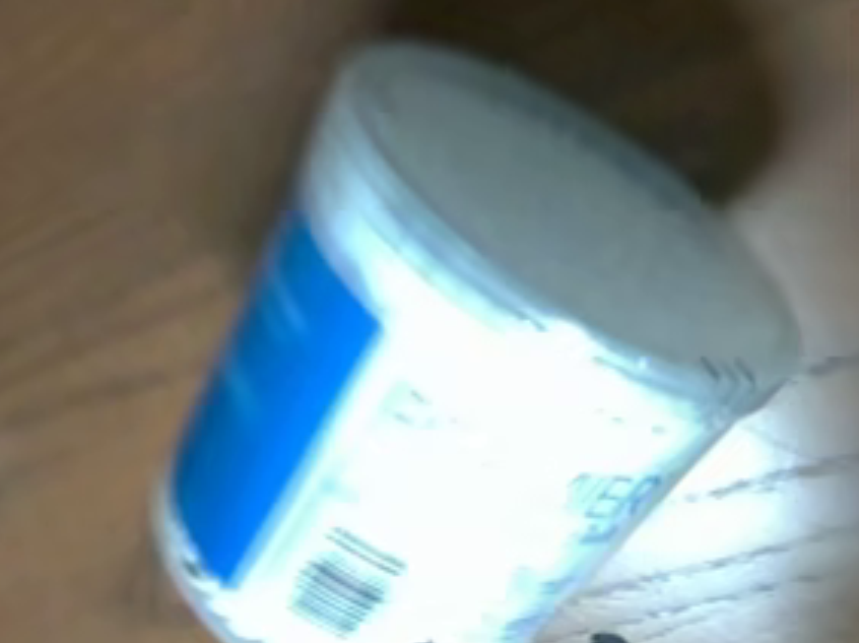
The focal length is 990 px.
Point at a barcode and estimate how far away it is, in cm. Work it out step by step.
Pixel: (345, 580)
Opposite edges: (311, 564), (378, 606)
Apparent size = sqrt((378 - 311)^2 + (606 - 564)^2) = 79 px
Real size ≈ 1.2 cm
Distance = focal length * real size / apparent size = 990 * 1.2 / 79 = 15.0 cm
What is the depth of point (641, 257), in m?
0.15
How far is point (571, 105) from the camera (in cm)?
18.1
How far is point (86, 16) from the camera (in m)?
0.19
